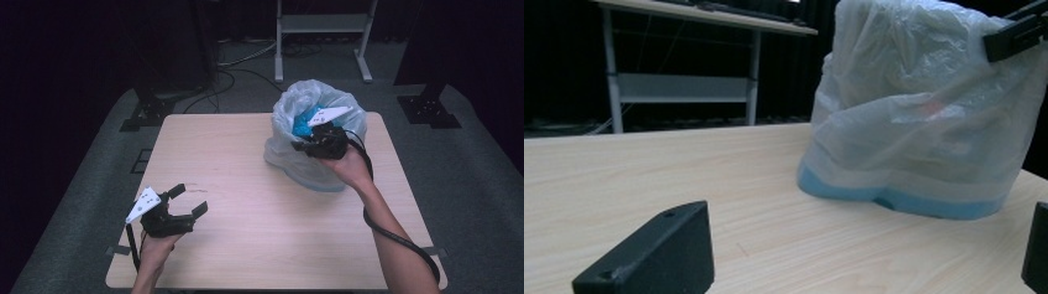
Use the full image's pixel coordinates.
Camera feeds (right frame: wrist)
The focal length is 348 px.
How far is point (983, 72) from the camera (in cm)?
31.1
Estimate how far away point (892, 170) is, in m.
0.380
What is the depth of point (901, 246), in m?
0.333
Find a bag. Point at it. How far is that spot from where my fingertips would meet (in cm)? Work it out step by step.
Where the fingertips would meet: pixel (866, 215), depth ~ 11.4 cm
Bag: pixel (913, 120), depth ~ 33.6 cm
Ahead = object depth - fingertip depth = 33.6 - 11.4 = 22.2 cm
Right of the fingertips ~ 6.4 cm
Down from the fingertips ~ -7.7 cm
Straight-line distance = sqrt(ahead**2 + right**2 + down**2) = sqrt(22.2**2 + 6.4**2 + (-7.7)**2) = 24.4 cm
